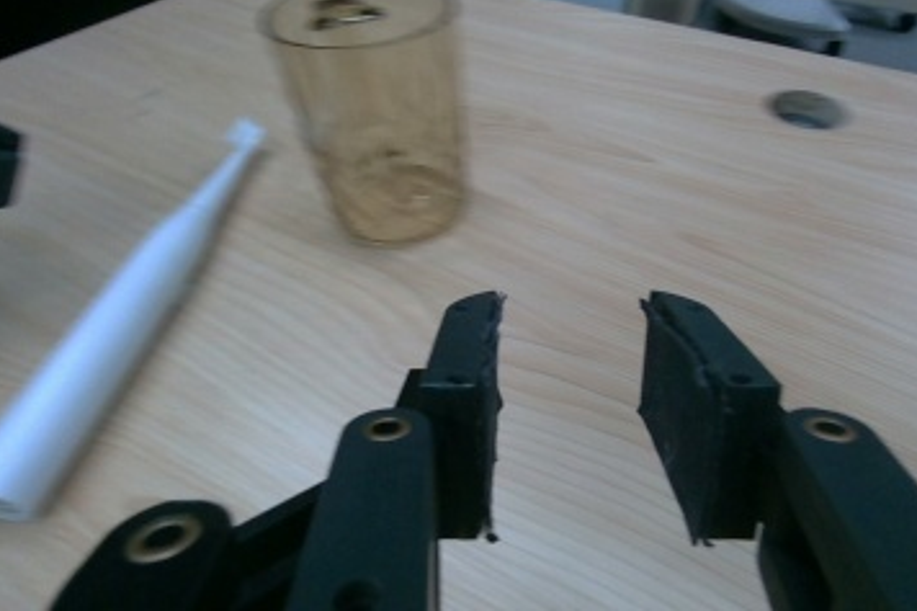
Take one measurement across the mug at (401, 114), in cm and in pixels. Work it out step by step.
Real span ~ 7.2 cm
Opposite edges: (296, 120), (464, 112)
Apparent span = sqrt((464 - 296)**2 + (120 - 112)**2) = 168 px
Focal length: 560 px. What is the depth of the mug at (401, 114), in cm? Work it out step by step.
Depth = focal length * real span / apparent span = 560 * 7.2 / 168 = 24.0 cm
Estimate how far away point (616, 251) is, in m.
0.272
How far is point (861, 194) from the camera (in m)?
0.297
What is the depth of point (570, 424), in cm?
21.0
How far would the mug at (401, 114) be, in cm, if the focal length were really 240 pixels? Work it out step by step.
Depth = focal length * real span / apparent span = 240 * 7.2 / 168 = 10.3 cm
